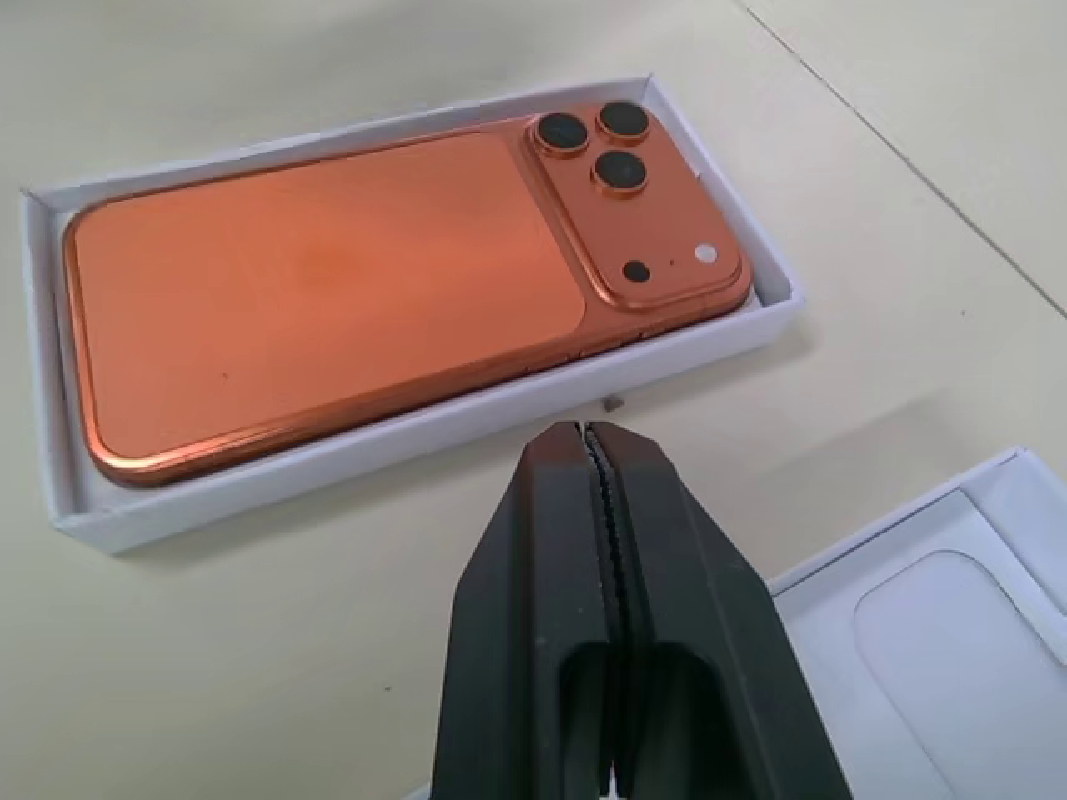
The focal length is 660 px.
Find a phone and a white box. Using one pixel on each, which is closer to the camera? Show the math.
Phone: at (520, 265), depth: about 17.3 cm
White box: at (117, 517), depth: about 13.6 cm
Compare the depths: 13.6 < 17.3
Answer: white box
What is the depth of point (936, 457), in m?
0.182
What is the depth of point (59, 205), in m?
0.181
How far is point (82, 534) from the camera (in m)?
0.136
